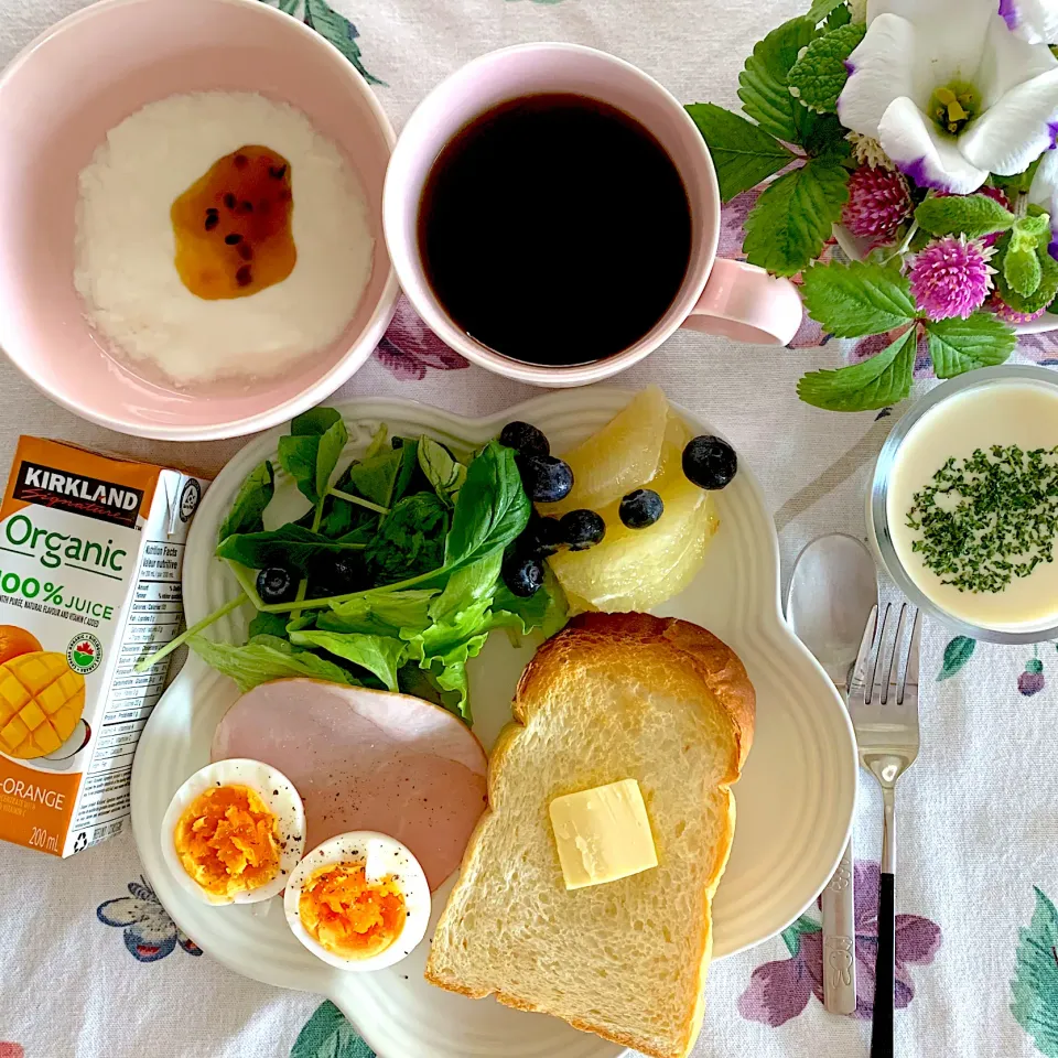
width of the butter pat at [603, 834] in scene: 34 mm
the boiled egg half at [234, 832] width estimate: 44 mm
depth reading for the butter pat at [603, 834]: 425 mm
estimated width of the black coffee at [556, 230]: 75 mm
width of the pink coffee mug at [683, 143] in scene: 114 mm
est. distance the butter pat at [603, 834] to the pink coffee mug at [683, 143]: 197 mm
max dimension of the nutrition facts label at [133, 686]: 93 mm
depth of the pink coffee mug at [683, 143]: 373 mm
